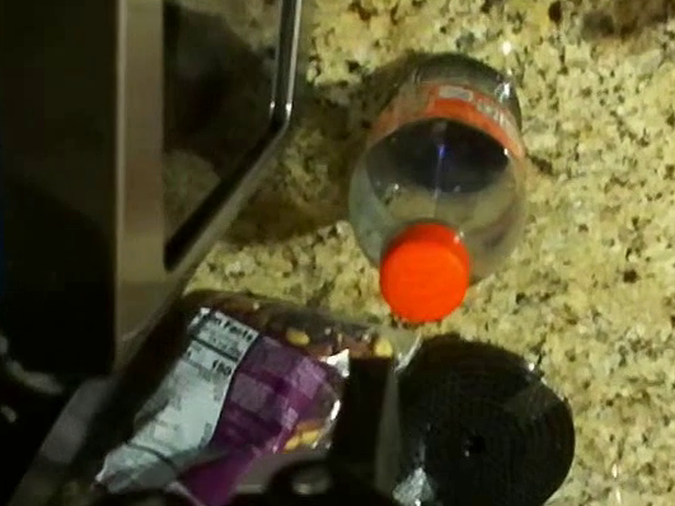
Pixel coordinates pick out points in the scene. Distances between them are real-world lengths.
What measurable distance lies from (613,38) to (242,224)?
0.234 metres

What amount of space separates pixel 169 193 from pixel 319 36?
25.5 cm

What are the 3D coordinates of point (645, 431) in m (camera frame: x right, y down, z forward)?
(0.197, 0.115, 0.575)

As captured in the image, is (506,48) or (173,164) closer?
(173,164)

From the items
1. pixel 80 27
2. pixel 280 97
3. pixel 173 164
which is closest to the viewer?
pixel 80 27

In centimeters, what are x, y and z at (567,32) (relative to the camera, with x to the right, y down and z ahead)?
(12.2, -11.7, 49.0)

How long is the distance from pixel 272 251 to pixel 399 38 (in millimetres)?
145

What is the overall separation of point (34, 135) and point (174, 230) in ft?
0.247

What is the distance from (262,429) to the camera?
49.5cm

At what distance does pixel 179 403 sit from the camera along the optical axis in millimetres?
518

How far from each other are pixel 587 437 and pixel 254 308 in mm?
229

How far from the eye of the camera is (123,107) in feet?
0.753

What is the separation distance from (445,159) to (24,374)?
6.80 inches

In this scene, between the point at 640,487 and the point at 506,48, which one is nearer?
the point at 506,48

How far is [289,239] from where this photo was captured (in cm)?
55.7

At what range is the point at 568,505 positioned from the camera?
60.3 centimetres

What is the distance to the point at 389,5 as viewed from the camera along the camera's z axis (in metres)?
0.499

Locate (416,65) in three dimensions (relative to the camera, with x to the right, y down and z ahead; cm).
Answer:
(4.3, -10.1, 50.7)

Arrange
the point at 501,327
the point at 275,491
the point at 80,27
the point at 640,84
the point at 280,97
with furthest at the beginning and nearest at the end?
1. the point at 501,327
2. the point at 640,84
3. the point at 280,97
4. the point at 80,27
5. the point at 275,491

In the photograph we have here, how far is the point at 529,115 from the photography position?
510 mm

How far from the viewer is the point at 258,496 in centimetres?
11.7

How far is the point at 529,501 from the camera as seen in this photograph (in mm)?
566

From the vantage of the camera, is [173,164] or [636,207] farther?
[636,207]
